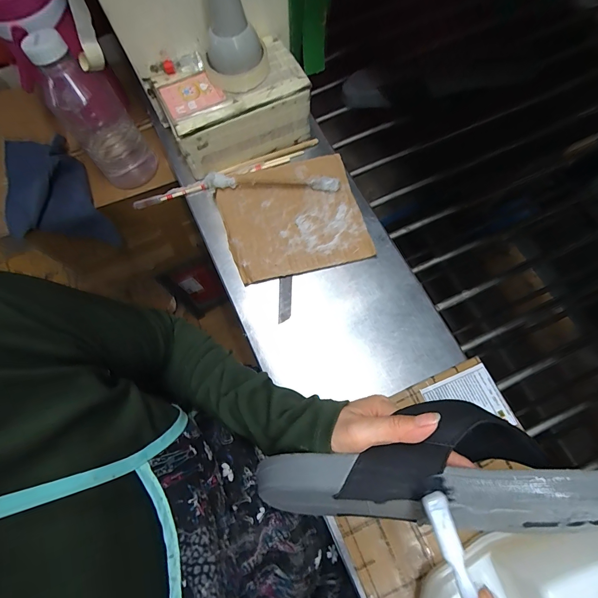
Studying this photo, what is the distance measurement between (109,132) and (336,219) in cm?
39.6

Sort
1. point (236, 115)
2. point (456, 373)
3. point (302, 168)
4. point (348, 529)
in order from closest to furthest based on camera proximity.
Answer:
point (348, 529), point (456, 373), point (236, 115), point (302, 168)

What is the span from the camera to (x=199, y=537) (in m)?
0.21

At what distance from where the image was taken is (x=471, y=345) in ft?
1.52

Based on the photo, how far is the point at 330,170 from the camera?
494 millimetres

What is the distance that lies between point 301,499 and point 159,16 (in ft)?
2.43

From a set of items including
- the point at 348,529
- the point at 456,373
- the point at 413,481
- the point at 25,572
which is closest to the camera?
the point at 25,572

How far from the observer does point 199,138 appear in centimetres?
43.7

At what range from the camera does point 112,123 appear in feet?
1.77

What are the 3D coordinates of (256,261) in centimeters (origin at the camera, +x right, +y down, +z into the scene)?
(-5.7, -5.0, 45.3)

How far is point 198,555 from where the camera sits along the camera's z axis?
21.0 cm

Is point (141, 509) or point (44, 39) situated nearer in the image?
point (141, 509)

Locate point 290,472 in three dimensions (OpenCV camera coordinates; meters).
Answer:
(-0.006, 0.128, 0.247)

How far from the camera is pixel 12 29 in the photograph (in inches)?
17.39

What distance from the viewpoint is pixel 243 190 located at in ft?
1.61

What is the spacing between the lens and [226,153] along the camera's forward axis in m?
0.48

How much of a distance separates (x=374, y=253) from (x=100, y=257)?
1.922 ft

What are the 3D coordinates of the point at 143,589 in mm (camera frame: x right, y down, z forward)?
(-83, 154, 178)

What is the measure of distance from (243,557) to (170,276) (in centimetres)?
78.7

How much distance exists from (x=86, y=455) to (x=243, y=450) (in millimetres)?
218

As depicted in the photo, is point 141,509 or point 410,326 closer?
point 141,509

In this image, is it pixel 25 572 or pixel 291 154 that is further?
pixel 291 154

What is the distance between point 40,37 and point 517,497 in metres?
0.67
